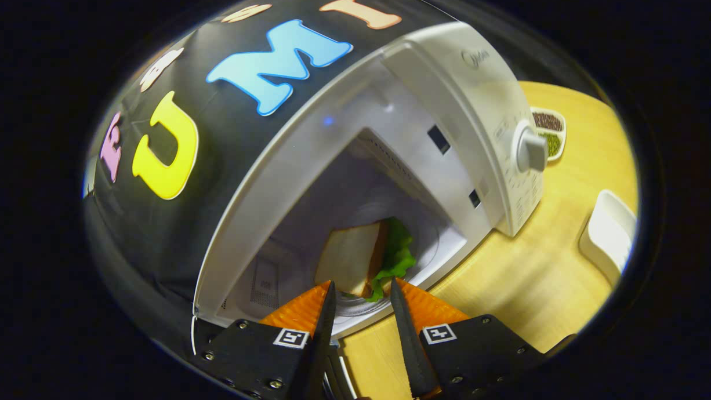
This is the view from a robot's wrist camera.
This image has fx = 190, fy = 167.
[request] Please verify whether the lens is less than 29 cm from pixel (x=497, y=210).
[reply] Yes
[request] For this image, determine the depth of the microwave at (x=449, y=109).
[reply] Approx. 7.7 cm
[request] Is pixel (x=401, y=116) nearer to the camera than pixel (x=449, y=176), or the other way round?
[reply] Pixel (x=401, y=116)
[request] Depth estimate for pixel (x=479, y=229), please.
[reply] Approx. 16.7 cm
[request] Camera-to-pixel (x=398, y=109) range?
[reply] Approx. 8.6 cm
